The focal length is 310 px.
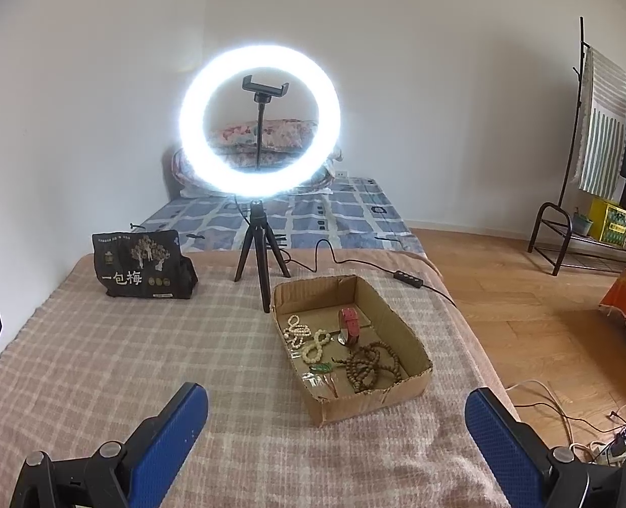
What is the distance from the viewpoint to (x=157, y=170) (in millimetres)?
1203

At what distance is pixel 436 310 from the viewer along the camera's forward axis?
57.2 centimetres

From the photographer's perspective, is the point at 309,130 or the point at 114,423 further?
the point at 309,130

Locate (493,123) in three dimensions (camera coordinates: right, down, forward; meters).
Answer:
(1.100, -0.864, 1.594)

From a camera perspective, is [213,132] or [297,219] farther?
[213,132]

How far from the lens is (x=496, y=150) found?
1.674 meters

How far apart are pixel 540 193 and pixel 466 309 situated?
52.62 inches

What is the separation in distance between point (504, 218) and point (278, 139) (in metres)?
1.607

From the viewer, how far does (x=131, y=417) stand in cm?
33.8

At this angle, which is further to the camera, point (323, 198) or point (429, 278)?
point (323, 198)

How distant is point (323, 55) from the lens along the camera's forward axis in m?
1.494

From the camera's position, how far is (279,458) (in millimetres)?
305

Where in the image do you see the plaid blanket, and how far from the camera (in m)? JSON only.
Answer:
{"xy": [128, 363], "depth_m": 0.430}

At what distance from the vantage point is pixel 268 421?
353mm

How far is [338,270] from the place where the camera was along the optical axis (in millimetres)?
717

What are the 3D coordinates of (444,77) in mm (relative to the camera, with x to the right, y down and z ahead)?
(739, -1071, 1503)

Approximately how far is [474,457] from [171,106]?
161.1 centimetres

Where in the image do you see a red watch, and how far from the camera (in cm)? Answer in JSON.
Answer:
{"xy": [349, 324], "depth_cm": 45.5}

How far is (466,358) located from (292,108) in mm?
1579
